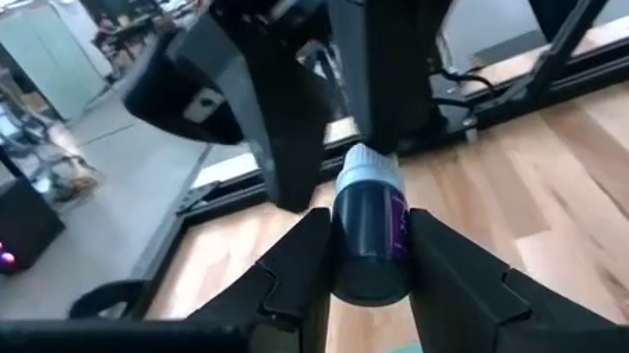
Query: Which ways, and how much each, should the gripper shift so its fingertips land on the bottle @ 370,211?
Result: 2 millimetres to the left; 10 millimetres up; 7 millimetres back.
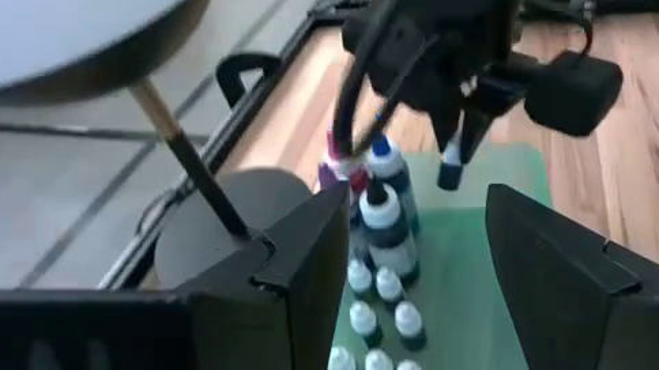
Query: Which ways, and how much each, should the gripper shift so its fingertips land on the translucent green tray @ 456,297?
A. 45 millimetres to the left; 186 millimetres down; 184 millimetres forward
B. 45 millimetres to the left; 186 millimetres up; 184 millimetres forward
C. 45 millimetres to the right; 186 millimetres down; 184 millimetres forward
D. 45 millimetres to the right; 186 millimetres up; 184 millimetres forward
Result: C.
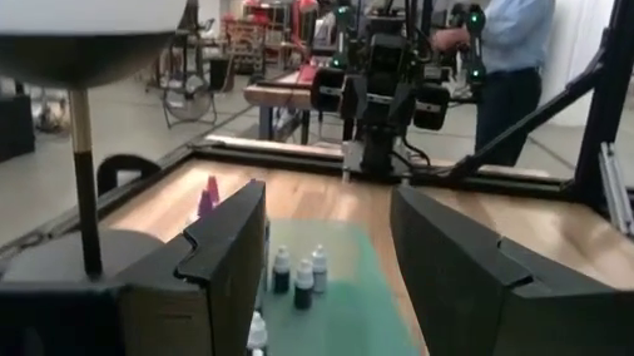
Query: Which ways, and how much each, should the gripper shift so its fingertips land on the green tray @ 352,322?
A. 40 millimetres to the left; 241 millimetres up; 201 millimetres forward
B. 40 millimetres to the right; 241 millimetres up; 201 millimetres forward
C. 40 millimetres to the left; 241 millimetres down; 201 millimetres forward
D. 40 millimetres to the right; 241 millimetres down; 201 millimetres forward
Result: D.
